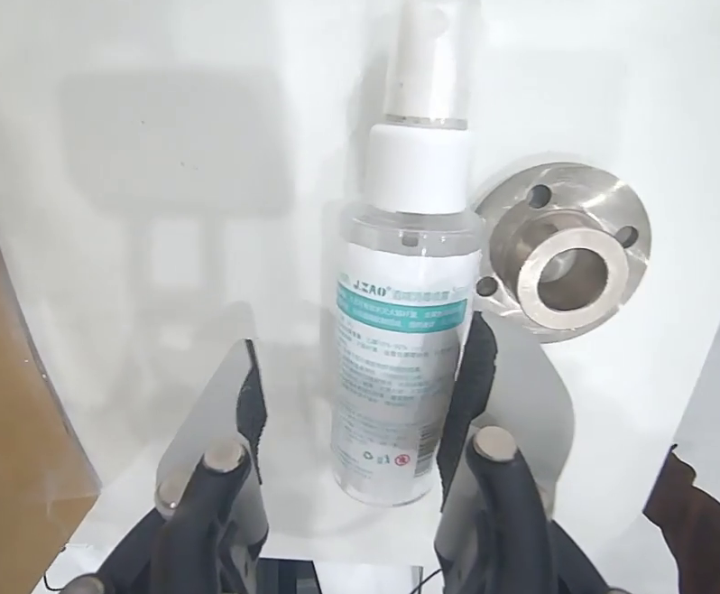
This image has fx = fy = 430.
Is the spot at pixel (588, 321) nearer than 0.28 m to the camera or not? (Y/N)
Y
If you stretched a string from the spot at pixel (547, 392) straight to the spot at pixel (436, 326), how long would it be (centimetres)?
3.0 cm
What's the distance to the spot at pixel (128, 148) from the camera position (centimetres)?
13.9 cm
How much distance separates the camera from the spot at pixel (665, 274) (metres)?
0.138 m
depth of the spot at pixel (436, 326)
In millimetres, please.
107 mm
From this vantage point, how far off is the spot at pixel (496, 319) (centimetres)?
11.6 cm
